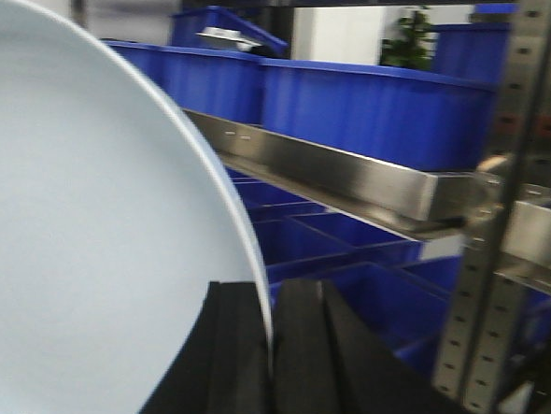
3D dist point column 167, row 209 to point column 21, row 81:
2.4 in
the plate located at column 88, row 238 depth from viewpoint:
6.0 in
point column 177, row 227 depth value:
5.6 in
